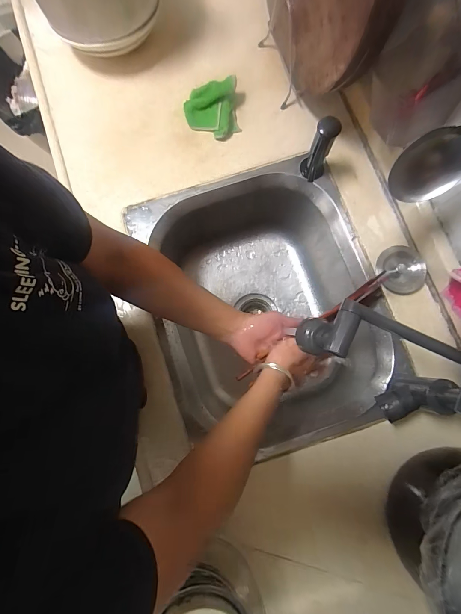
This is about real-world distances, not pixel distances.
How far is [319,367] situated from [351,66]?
46.5 centimetres

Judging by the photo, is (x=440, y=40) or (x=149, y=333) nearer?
(x=440, y=40)

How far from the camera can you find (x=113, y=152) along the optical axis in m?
0.600

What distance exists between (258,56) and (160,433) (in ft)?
2.544

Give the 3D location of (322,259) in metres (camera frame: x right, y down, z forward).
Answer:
(0.202, -0.104, 0.659)

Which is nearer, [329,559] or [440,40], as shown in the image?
[440,40]

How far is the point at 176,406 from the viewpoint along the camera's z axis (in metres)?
0.509

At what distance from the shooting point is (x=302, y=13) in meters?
0.475

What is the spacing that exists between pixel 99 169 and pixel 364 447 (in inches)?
27.96

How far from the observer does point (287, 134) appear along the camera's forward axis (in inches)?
23.43

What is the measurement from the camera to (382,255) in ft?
1.805

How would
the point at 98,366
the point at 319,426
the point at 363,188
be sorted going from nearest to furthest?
the point at 98,366 < the point at 319,426 < the point at 363,188

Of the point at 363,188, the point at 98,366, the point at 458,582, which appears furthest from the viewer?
the point at 363,188

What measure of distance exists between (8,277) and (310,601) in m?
0.614

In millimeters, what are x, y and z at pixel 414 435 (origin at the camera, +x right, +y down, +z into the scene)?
(303, 212, 495)

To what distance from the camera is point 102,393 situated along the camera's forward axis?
0.452 meters

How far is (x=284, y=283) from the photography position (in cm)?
74.8

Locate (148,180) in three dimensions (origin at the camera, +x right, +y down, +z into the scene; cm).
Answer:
(-15.8, -24.4, 57.4)

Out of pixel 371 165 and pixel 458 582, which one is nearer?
pixel 458 582

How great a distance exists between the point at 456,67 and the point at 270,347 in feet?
1.453

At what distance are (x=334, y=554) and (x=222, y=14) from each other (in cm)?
105.8

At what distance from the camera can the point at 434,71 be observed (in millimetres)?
436

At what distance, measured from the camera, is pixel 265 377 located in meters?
0.435
